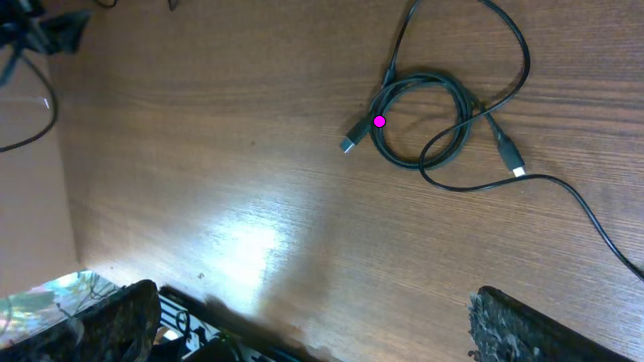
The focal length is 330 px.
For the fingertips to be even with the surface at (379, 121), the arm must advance 24.1 cm.
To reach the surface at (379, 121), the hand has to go right.
